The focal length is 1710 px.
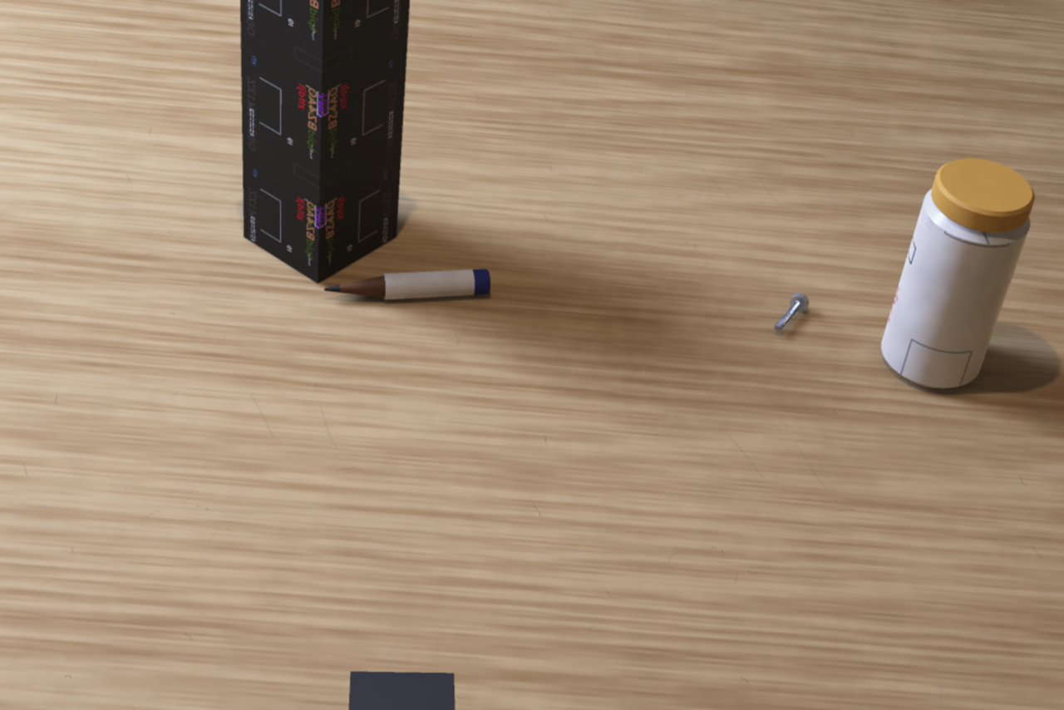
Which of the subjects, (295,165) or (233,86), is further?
(233,86)

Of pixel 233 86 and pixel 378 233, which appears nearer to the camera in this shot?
pixel 378 233

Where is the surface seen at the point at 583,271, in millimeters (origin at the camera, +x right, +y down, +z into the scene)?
(34, -55, 1124)

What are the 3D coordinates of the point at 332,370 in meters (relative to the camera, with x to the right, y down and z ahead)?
(-0.120, 0.009, 1.025)

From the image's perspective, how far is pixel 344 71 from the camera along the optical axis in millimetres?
1002

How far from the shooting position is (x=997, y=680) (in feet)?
2.918

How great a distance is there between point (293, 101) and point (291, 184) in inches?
2.38

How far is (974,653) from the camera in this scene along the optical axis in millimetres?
902

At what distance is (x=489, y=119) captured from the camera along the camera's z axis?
1.254 m

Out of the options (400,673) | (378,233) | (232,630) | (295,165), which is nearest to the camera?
(400,673)

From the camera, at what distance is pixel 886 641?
90.3 centimetres

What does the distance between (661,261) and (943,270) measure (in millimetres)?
206

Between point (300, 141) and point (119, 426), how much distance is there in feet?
0.664

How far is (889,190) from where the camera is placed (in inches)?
48.53

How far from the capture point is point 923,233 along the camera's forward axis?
1.012 m

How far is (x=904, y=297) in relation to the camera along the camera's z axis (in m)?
1.042

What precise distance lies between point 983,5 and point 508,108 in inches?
18.41
